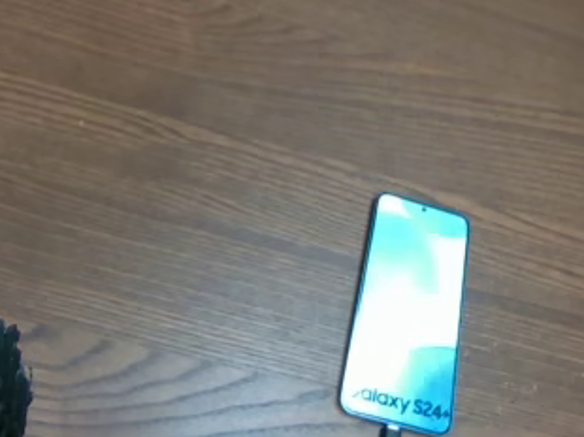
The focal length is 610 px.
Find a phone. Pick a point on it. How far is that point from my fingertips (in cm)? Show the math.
Where the fingertips would meet: pixel (313, 368), depth ≈ 9.5 cm
Phone: pixel (404, 341), depth ≈ 41.0 cm
Forward = object depth - fingertip depth = 41.0 - 9.5 = 31.5 cm
Right of the fingertips ≈ 5.7 cm
Down from the fingertips ≈ 9.4 cm
Total distance = √(forward² + right² + down²) = √(31.5² + 5.7² + 9.4²) = 33.4 cm
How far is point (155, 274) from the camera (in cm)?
39.7
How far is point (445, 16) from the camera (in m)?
0.576
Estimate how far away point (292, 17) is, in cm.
52.8
